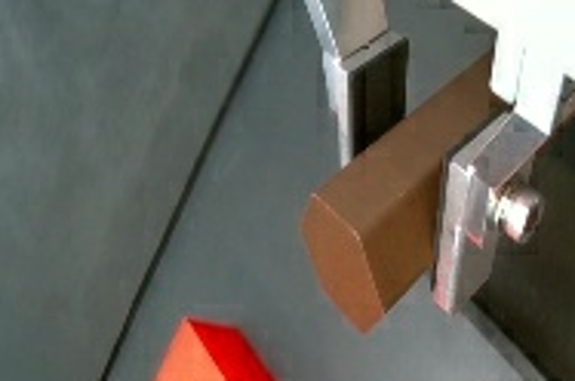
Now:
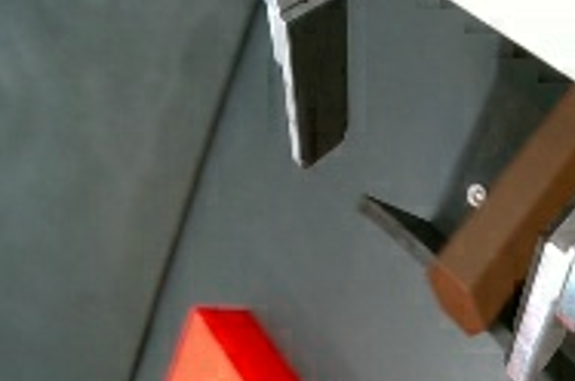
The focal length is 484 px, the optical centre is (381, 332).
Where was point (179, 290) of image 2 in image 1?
[160, 302]
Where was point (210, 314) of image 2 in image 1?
[200, 327]
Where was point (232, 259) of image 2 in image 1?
[221, 275]
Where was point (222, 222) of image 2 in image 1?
[213, 237]
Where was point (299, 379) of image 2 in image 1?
out of view
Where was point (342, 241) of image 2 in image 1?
hidden
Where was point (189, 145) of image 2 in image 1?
[182, 156]
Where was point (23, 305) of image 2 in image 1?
out of view
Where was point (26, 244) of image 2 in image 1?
out of view
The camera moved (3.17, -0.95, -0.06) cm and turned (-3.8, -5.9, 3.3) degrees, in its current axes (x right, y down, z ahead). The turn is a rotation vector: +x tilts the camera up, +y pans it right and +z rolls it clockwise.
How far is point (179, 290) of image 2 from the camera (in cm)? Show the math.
In image 1: (160, 302)
Lens distortion: small, but non-square pixels can throw off triangulation
Depth by eye ≈ 43.1 cm
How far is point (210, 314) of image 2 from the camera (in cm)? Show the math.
In image 1: (200, 327)
Lens distortion: small
With the camera's turn undone = (200, 327) rotated by (3.8, 5.9, -3.3) degrees = (254, 304)
Shift in x = 254 - 210 = 44 px
Pixels from centre = 254 - 381 = -127 px
Depth = (focal length · move right - pixels from centre · move ahead) / shift = (484 · 3.17 - (-127) · (-0.06)) / 44 = (1534.28 - 7.62) / 44 = 1526.66 / 44 = 34.7 cm
